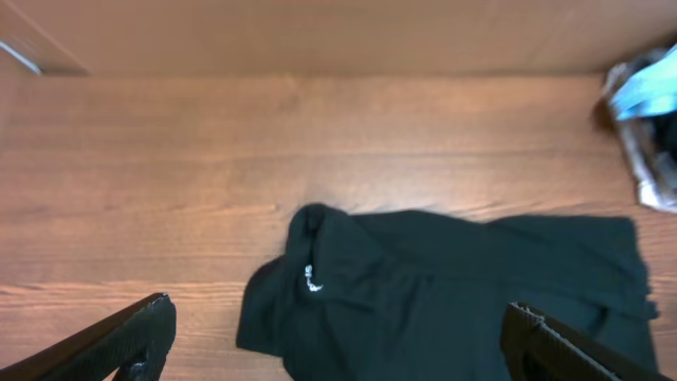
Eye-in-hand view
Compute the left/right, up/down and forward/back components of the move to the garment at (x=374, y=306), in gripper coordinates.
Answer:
In the end effector's own frame, reaching the garment at (x=374, y=306) takes a move of 5.1 cm to the right, 29.2 cm down and 29.9 cm forward.
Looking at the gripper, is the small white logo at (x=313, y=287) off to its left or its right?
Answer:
Left!
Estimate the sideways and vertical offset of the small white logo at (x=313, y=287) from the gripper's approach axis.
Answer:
Move 3.5 cm to the left and 24.3 cm down.
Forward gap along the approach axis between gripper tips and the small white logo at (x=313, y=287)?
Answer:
28.4 cm along the approach axis.
